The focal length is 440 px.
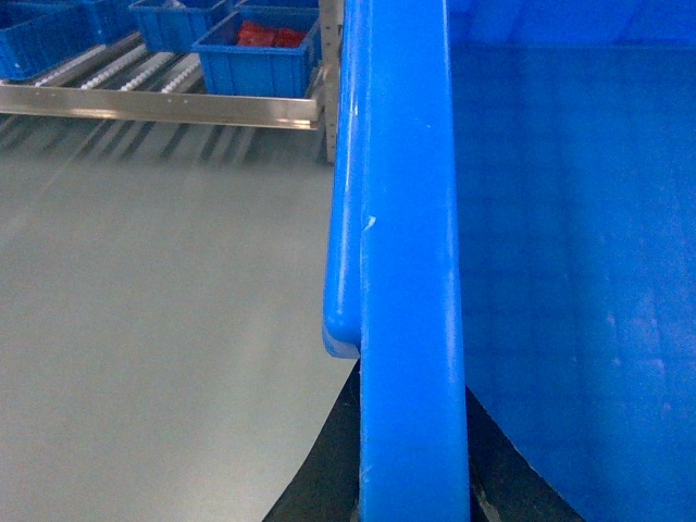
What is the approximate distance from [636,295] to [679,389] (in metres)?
0.049

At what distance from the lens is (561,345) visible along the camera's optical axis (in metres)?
0.222

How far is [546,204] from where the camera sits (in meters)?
0.243

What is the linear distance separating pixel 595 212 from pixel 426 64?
0.202 m

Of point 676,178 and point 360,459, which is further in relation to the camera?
point 676,178

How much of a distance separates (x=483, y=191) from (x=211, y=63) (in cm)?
135.5

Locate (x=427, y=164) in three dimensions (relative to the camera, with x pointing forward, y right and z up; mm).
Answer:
(71, 11, 17)

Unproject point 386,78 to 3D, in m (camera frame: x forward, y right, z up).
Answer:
(0.077, 0.005, 0.034)

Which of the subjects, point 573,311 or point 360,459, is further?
point 573,311

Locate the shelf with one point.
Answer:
[164,103]

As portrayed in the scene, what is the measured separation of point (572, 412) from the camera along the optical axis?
8.37 inches

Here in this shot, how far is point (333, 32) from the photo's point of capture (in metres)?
1.326

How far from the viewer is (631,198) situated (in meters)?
0.243

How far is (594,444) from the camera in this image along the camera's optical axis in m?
0.208

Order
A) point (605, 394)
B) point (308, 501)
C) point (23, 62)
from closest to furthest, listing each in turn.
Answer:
point (308, 501) → point (605, 394) → point (23, 62)

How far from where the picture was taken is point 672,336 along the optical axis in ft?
0.727

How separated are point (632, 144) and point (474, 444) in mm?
248

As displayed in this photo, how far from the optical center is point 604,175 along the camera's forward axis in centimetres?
24.7
